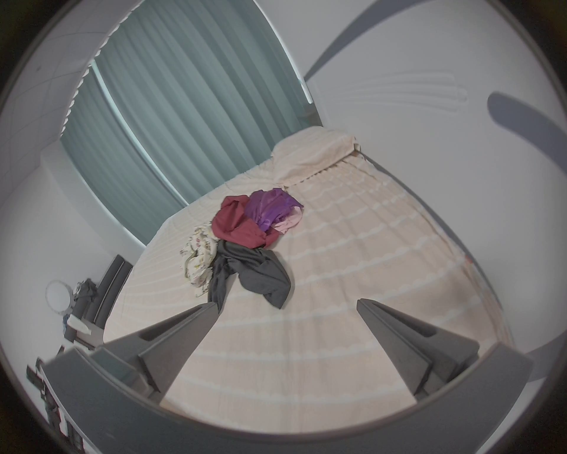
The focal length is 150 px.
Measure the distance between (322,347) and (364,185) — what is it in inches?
18.32

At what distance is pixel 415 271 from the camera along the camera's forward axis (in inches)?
9.04

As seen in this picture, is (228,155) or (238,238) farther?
(228,155)

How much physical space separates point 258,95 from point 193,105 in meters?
0.630

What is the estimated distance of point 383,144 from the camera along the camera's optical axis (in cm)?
36.4

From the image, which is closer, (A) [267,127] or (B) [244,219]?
(B) [244,219]

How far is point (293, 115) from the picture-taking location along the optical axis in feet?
4.240

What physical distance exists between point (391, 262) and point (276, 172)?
598mm

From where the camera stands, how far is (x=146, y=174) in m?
1.474

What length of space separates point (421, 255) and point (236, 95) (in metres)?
1.665

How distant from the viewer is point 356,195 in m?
0.446

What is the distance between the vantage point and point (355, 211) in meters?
0.407

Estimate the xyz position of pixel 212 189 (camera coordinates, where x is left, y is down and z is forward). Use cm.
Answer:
(83.7, -45.0, 170.4)

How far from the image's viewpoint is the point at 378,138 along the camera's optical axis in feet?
1.219

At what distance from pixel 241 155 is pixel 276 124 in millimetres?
473

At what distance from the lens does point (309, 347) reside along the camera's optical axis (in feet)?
0.759

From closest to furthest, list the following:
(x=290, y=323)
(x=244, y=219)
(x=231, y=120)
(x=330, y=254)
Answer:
(x=290, y=323)
(x=330, y=254)
(x=244, y=219)
(x=231, y=120)

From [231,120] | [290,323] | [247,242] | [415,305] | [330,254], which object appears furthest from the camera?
[231,120]

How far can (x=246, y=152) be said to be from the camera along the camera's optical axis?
1.455 metres

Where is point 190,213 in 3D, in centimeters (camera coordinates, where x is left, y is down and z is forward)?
(78.1, -11.4, 117.9)

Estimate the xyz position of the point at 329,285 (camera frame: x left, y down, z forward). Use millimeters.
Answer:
(-98, 122, 303)

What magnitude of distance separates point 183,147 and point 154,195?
2.898 ft

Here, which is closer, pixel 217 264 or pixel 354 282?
pixel 354 282
